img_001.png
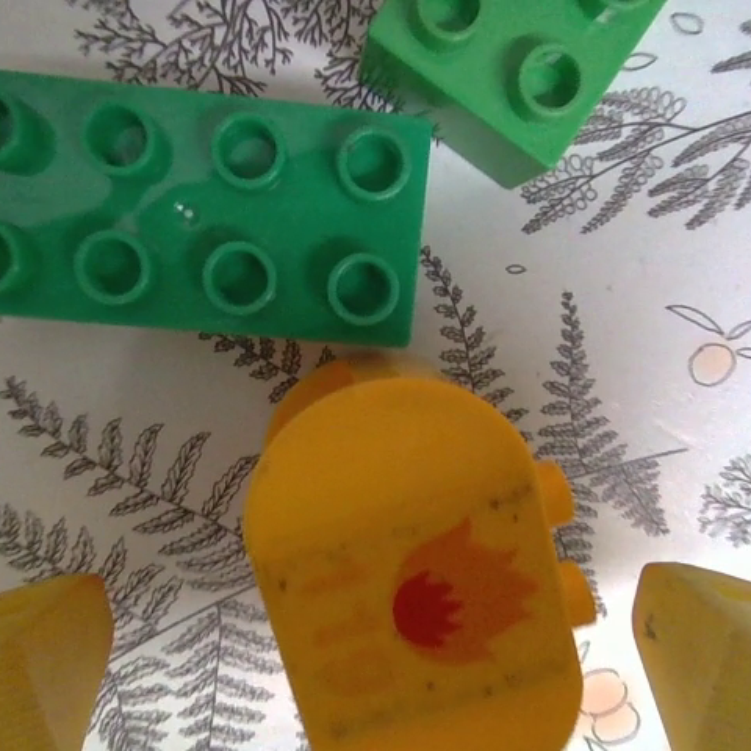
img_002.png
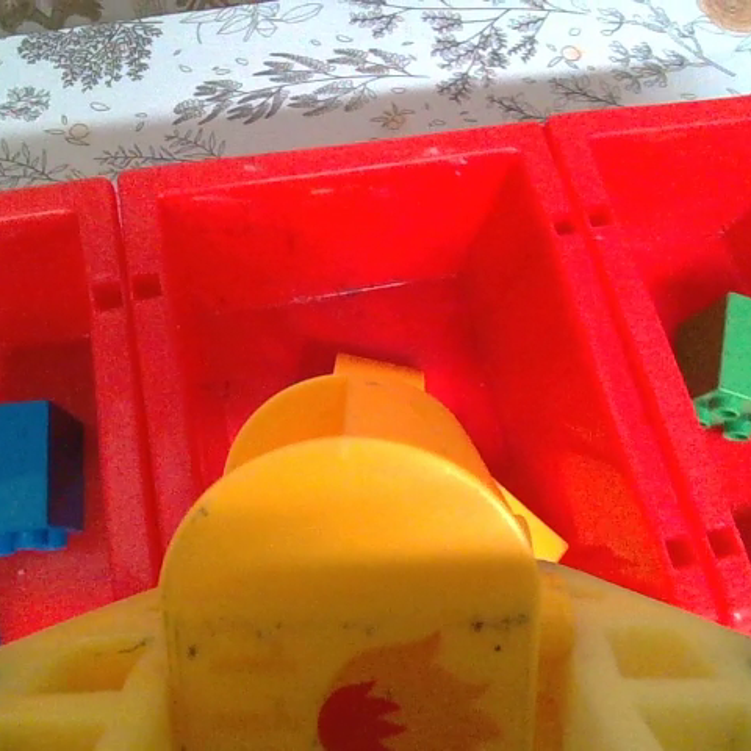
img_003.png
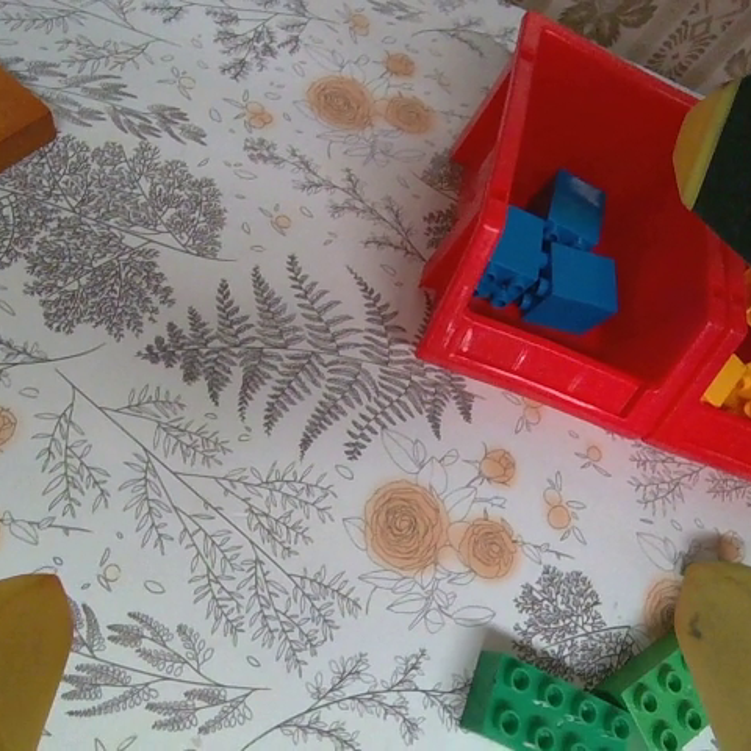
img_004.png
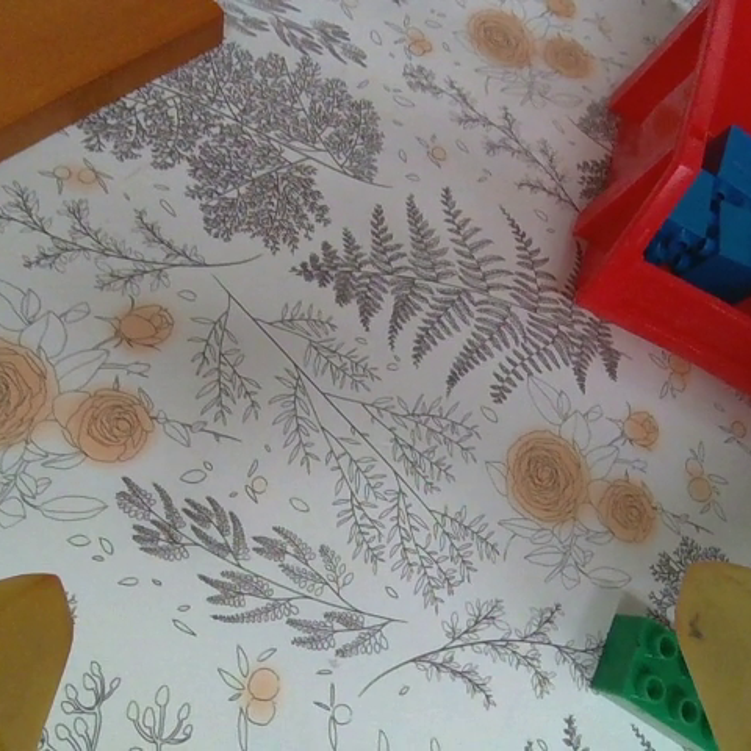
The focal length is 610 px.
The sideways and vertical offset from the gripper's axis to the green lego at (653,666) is 4.2 inches right and 4.9 inches down.
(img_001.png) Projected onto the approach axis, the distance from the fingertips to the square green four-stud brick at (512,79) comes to 0.8 inches.
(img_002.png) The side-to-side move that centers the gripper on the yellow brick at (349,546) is 0.1 inches left.
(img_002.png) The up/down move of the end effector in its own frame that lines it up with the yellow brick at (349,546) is 1.2 inches up.
